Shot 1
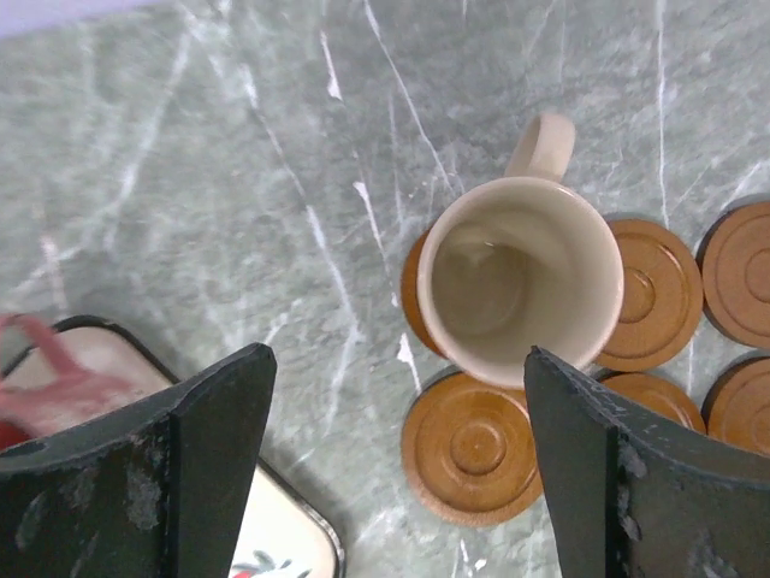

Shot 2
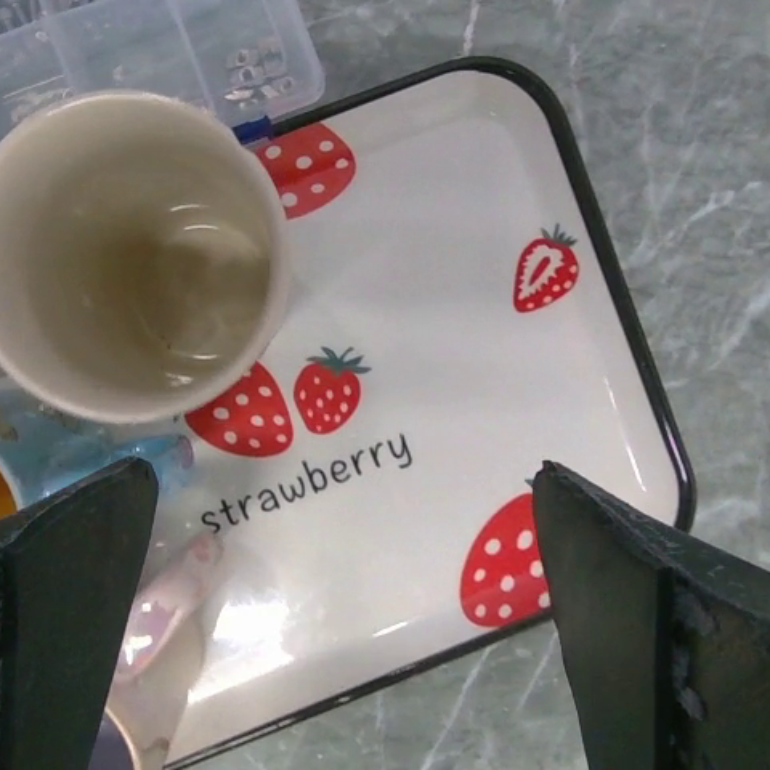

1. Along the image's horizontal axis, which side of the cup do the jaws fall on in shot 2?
right
